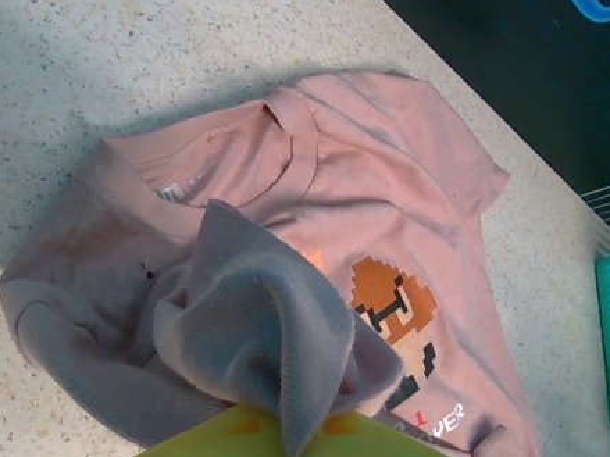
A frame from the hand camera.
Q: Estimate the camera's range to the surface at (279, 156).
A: Approx. 40.1cm.
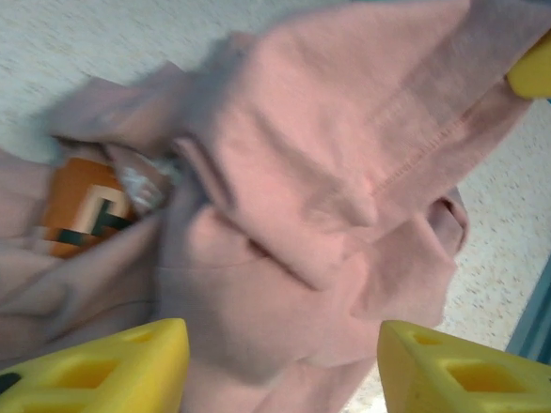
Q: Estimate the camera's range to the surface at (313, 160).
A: Approx. 14.6cm.
